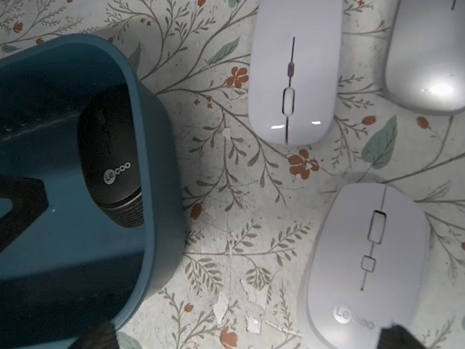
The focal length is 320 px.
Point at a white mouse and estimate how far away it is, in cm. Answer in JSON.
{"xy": [294, 73], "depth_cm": 20.2}
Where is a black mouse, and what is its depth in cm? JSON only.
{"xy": [107, 140], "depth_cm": 21.4}
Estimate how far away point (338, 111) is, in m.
0.216
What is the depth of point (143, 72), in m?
0.260
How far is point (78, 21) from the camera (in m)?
0.286
